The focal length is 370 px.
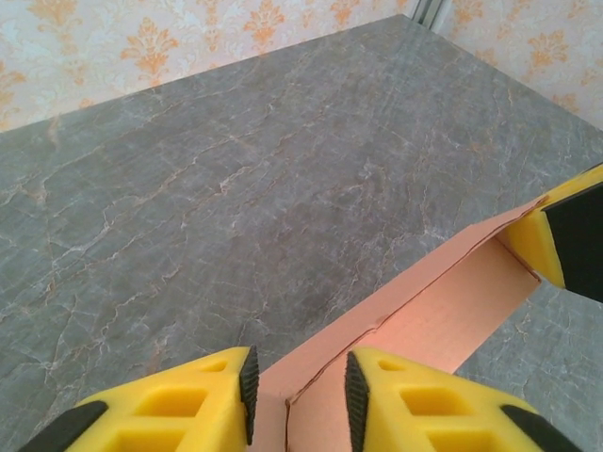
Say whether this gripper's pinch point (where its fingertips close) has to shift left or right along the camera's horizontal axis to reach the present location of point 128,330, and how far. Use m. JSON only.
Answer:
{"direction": "left", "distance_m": 0.108}

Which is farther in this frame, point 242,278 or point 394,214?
point 394,214

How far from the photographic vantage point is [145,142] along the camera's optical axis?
0.334m

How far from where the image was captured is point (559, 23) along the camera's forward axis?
510 mm

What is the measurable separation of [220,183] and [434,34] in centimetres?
47.5

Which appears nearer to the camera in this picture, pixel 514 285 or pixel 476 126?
pixel 514 285

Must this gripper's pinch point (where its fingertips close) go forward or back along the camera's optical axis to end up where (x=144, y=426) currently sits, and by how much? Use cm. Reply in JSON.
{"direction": "back", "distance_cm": 3.6}

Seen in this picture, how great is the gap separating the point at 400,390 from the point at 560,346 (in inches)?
11.18

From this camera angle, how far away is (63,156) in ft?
1.013

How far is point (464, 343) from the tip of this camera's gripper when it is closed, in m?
0.092

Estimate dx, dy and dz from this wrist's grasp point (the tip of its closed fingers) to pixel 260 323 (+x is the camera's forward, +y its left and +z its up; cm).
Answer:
(15.7, 2.6, -3.1)

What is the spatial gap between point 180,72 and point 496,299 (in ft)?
1.241

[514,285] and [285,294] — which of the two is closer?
[514,285]

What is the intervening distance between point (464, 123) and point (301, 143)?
213 millimetres

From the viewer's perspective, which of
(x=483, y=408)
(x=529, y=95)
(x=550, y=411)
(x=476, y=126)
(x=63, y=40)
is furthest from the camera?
(x=529, y=95)

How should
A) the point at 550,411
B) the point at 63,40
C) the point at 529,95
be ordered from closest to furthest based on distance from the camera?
the point at 550,411, the point at 63,40, the point at 529,95

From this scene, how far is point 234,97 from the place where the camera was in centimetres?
39.6

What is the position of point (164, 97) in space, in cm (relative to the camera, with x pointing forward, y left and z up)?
(37.7, 13.5, 13.2)

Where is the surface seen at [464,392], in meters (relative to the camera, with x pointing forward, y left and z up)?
(0.067, -0.030, -0.030)

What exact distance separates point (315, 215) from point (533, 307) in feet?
0.632

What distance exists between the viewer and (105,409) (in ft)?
0.200

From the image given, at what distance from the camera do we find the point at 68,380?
0.210m

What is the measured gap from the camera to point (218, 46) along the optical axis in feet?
1.356

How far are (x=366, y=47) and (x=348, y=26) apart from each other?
5.5 centimetres

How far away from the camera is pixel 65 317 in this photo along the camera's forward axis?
0.231 m

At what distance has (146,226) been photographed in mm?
281

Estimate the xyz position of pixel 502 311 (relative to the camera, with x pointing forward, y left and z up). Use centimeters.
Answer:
(16.4, -9.1, -3.8)
